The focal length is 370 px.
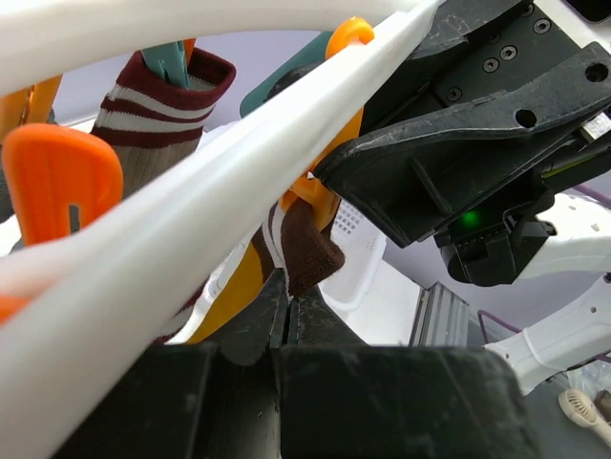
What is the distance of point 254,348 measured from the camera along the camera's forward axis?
7.2 centimetres

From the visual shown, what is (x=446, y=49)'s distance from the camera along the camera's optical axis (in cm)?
13.6

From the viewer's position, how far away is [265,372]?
0.053 meters

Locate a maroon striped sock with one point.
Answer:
[158, 105]

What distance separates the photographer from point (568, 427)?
0.730m

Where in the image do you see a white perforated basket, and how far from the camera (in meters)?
(358, 268), 0.622 meters

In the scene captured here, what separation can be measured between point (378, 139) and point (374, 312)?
2.037ft

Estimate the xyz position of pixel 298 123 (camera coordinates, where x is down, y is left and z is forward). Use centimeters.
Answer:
(-2.1, 0.2, 7.2)

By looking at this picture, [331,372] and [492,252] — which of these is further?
[492,252]

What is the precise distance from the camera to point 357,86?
8.5 centimetres

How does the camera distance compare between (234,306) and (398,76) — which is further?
(234,306)

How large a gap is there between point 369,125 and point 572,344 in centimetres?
43.0

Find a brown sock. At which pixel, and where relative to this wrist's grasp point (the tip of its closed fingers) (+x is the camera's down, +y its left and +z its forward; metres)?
[307, 251], offset (-0.012, -0.006, -0.041)

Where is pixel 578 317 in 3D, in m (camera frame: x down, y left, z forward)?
(0.095, -0.308, 0.421)

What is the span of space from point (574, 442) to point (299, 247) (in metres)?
0.882

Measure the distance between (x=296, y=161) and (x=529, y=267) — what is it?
279mm

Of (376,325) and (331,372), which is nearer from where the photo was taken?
(331,372)

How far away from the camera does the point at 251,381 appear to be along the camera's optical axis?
46mm

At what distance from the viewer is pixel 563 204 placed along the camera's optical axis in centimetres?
29.5

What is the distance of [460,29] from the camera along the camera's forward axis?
14.1 centimetres
